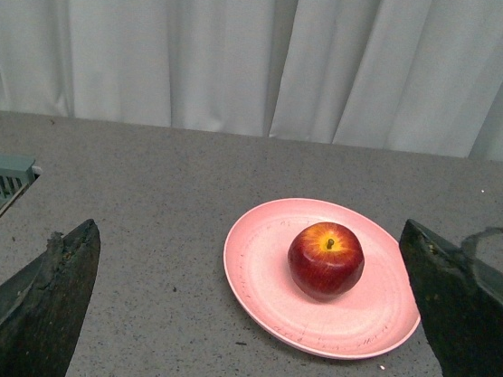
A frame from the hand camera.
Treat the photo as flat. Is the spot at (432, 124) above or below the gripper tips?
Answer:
In the photo, the spot at (432, 124) is above the gripper tips.
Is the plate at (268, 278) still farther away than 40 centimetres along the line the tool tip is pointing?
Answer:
no
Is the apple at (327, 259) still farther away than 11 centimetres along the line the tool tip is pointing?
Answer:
yes
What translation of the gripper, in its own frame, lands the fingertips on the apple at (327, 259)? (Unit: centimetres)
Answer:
You'd move 10.8 centimetres right, 20.5 centimetres down and 19.5 centimetres forward.
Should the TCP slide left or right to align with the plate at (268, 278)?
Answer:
Right for the plate at (268, 278).
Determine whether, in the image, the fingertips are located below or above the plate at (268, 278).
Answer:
The fingertips appear above the plate at (268, 278) in the image.
